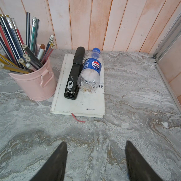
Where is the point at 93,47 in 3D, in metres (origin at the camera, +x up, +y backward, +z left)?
(0.183, -0.459, -0.013)

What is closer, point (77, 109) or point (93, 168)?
point (93, 168)

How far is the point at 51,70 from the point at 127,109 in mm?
252

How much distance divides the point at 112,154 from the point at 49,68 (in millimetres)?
259

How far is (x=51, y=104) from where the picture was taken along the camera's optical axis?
295mm

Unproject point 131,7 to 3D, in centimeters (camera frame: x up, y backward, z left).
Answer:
(27.3, -34.4, -14.5)

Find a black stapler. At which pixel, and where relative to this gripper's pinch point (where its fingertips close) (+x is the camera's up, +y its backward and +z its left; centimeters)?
(74, 74), offset (9.4, -19.8, 5.2)

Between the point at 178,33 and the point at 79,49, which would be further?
the point at 178,33

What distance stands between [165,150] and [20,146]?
37.3cm

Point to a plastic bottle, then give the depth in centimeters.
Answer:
[91, 70], 28.8 centimeters

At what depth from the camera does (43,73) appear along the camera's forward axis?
0.240m

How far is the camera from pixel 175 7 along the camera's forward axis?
13.64 inches

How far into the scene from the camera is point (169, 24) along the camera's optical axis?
391mm

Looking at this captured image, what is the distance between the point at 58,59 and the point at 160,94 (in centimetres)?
41.1

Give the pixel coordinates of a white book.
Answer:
[83, 103]

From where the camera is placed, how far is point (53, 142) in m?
0.263

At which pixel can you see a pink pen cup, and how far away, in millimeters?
(36,85), 255 millimeters

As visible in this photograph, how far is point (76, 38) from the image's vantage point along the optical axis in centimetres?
42.4

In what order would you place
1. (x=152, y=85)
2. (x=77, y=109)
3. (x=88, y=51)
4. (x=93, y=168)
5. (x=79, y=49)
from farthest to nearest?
1. (x=88, y=51)
2. (x=152, y=85)
3. (x=79, y=49)
4. (x=77, y=109)
5. (x=93, y=168)

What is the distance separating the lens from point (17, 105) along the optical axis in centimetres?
30.5

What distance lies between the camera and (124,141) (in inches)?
10.75
